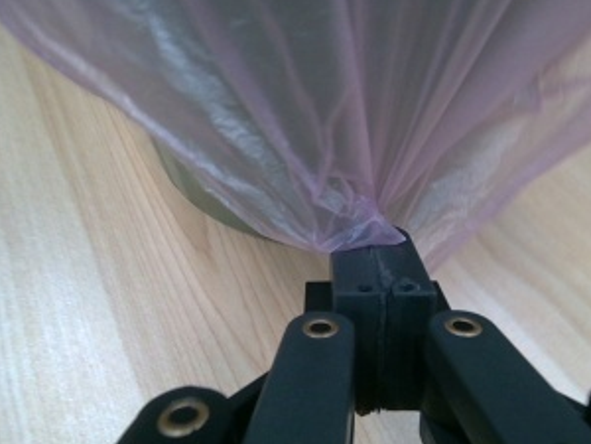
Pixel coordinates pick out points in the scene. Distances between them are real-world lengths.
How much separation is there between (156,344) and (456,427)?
11.4 cm

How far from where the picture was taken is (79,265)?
0.17 metres

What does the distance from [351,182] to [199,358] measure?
0.292ft

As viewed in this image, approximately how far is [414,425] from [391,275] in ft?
0.27

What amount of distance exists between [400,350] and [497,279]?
114 mm

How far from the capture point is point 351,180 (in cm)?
9.8

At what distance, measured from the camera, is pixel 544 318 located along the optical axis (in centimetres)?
16.2

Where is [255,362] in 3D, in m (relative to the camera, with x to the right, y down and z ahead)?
(-0.014, 0.049, 0.150)

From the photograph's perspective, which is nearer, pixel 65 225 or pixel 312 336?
pixel 312 336

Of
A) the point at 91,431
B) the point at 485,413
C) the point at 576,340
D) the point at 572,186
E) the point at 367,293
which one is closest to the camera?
the point at 485,413

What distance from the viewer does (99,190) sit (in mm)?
190

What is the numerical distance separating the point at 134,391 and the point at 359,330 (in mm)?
98

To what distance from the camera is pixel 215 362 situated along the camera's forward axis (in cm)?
15.0

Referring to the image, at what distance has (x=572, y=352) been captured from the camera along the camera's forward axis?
0.15m

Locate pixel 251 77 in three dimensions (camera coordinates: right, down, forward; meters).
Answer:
(-0.009, -0.029, 0.088)

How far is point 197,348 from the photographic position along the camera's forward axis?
0.499 ft

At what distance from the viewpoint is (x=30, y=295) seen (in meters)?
0.16

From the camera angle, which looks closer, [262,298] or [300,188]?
[300,188]

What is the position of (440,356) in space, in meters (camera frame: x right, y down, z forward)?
(0.022, 0.021, 0.064)

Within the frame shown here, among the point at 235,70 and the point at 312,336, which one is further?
the point at 235,70

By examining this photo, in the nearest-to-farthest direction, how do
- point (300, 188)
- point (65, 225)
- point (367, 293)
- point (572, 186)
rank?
point (367, 293) < point (300, 188) < point (65, 225) < point (572, 186)

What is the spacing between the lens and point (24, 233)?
177 millimetres

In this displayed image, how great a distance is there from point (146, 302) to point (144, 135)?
3.43 inches
